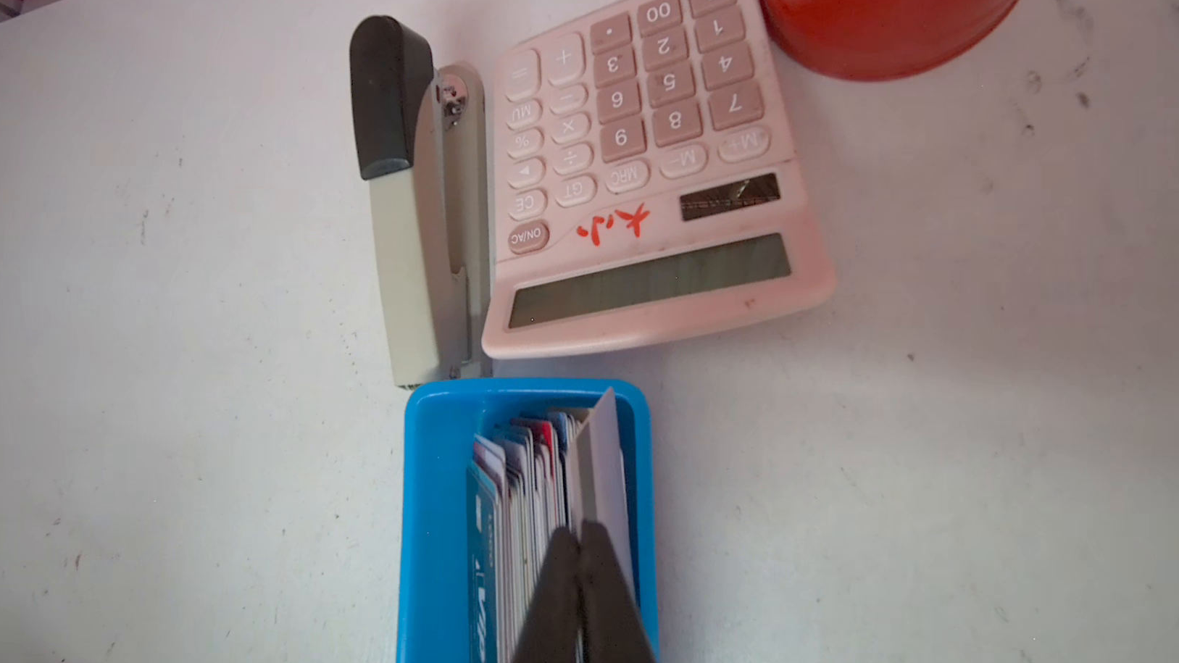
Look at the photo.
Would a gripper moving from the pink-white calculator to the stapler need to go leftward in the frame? yes
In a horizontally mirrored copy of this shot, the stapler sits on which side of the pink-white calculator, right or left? right
